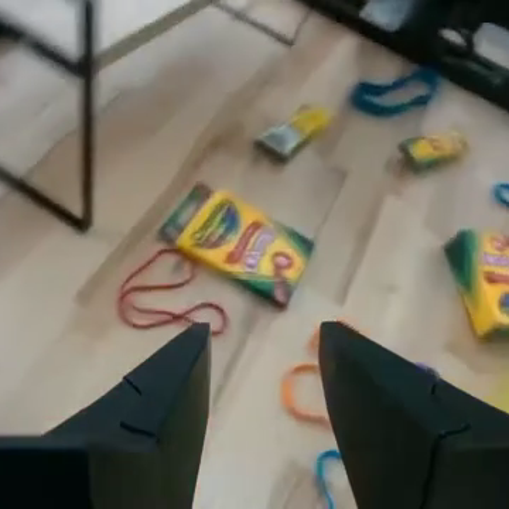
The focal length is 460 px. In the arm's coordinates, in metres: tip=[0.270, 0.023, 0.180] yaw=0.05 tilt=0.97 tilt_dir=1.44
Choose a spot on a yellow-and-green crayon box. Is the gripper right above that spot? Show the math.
Yellow-and-green crayon box: at (508, 296)
Spot straight below the gripper: (158, 474)
Error right in the image ≈ 0.281 m
Error up in the image ≈ 0.145 m
Image right, in the arm's axes = (cos(yaw), sin(yaw)) = (cos(0.05), sin(0.05)) = (0.999, 0.050)
Image up, in the arm's axes = (-sin(yaw), cos(yaw)) = (-0.050, 0.999)
Move = error right × image right + error up × image up = 0.281 × (0.999, 0.050) + 0.145 × (-0.050, 0.999) = (0.273, 0.159) m
Target = tip + move = (0.270, 0.023) + (0.273, 0.159) = (0.543, 0.182) m
Length of the move = √(0.273² + 0.159²) = 0.316 m
Lined up (within 0.02 m)? 0.316 ≥ 0.02, so no
